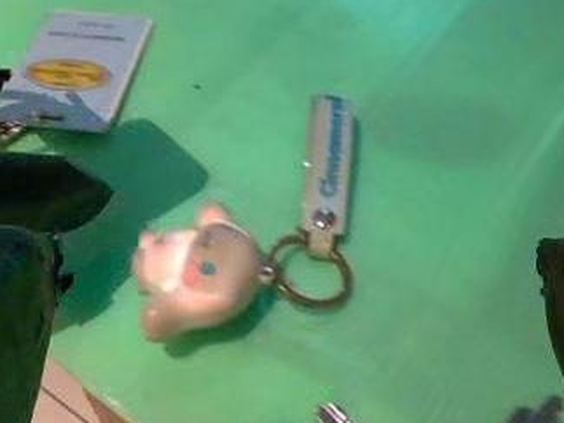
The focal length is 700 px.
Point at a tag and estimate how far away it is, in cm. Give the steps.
Pixel: (329, 156)
Endpoints: (307, 176), (350, 178)
Apparent span = sqrt((350 - 307)**2 + (178 - 176)**2) = 43 px
Actual span ~ 1.5 cm
Depth = focal length * actual span / apparent span = 700 * 1.5 / 43 = 24.4 cm
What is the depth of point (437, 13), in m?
0.32
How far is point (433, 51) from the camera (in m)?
0.30
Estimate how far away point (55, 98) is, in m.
0.29
